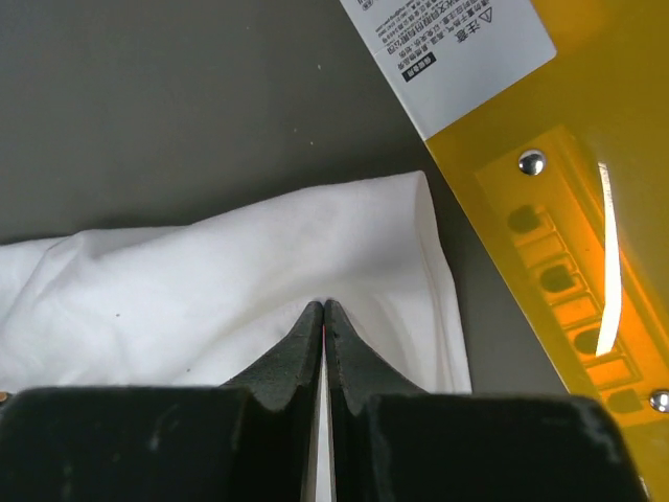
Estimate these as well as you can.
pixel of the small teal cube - no small teal cube in this image
